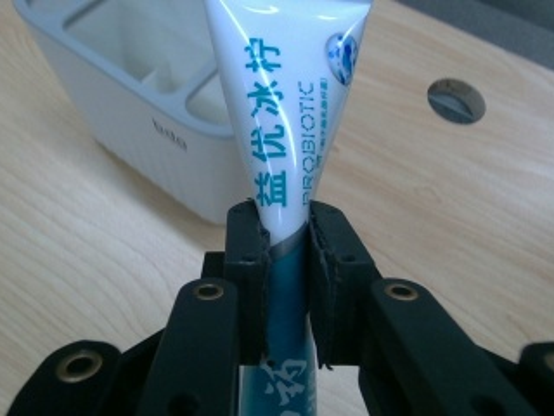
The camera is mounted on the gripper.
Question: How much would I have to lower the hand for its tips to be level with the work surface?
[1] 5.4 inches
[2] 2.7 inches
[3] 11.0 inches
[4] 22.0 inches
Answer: 1

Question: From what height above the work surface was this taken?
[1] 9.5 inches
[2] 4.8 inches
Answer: 1

